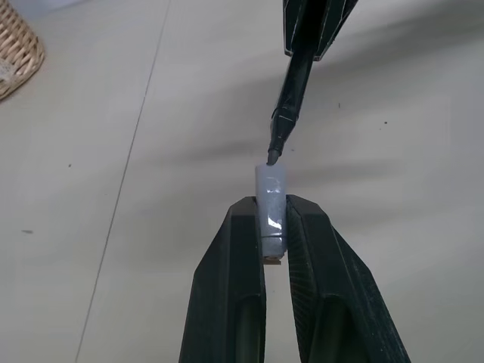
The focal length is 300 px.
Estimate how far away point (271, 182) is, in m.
0.096
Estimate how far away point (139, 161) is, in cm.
29.0
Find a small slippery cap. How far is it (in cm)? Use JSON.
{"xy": [271, 204], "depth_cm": 9.3}
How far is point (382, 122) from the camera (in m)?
0.236
